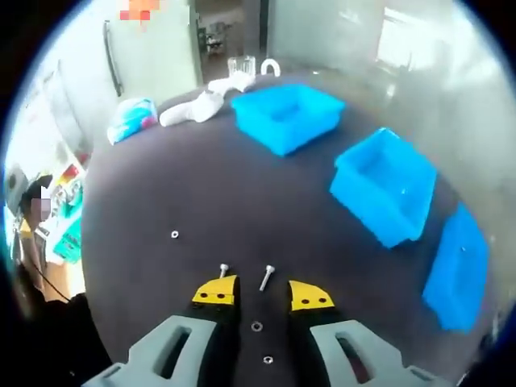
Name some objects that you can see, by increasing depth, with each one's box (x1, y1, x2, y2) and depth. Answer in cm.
- metal nut: [251, 321, 263, 332]; 12.0 cm
- blue plastic bin: [330, 128, 436, 248]; 22.0 cm
- blue plastic bin: [231, 85, 345, 156]; 30.1 cm
- clear glass cup: [227, 56, 256, 77]; 39.0 cm

